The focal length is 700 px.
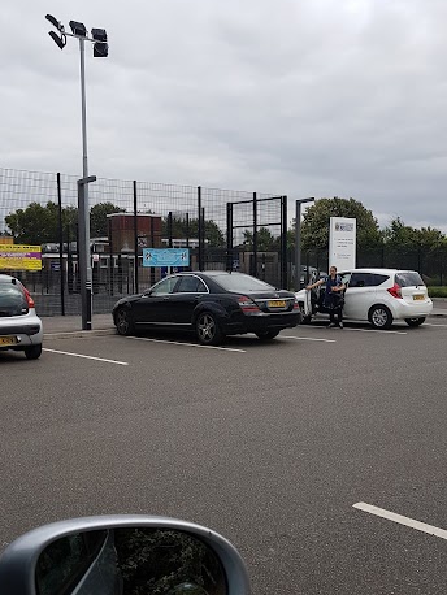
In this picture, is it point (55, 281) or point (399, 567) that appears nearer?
point (399, 567)

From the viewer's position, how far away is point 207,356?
12.1 metres

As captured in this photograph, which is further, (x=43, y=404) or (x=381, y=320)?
(x=381, y=320)

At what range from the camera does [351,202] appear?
232ft

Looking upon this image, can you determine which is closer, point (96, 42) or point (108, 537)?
point (108, 537)

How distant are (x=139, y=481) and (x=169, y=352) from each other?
306 inches

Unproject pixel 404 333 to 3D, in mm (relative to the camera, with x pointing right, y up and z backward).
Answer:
(4184, -825, -16109)

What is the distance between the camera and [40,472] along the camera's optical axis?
17.2ft

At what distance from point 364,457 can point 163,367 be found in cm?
572

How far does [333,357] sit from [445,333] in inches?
215

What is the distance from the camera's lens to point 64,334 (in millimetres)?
15741

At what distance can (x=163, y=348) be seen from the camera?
13.4 meters

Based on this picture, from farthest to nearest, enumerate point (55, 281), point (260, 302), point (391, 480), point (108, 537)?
point (55, 281), point (260, 302), point (391, 480), point (108, 537)

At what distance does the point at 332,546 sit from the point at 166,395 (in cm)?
479

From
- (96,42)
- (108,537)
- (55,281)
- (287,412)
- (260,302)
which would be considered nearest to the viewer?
(108,537)

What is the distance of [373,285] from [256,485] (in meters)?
13.1

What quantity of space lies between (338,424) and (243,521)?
2.80m

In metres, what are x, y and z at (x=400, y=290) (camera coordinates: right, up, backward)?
(4.30, 0.17, -16.96)

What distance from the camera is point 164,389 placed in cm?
889

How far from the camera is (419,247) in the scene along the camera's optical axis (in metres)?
35.0

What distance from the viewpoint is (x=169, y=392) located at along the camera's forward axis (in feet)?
28.2

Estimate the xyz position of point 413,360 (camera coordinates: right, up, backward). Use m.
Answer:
(3.10, -1.03, -11.34)

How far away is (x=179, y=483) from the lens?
4.89 metres
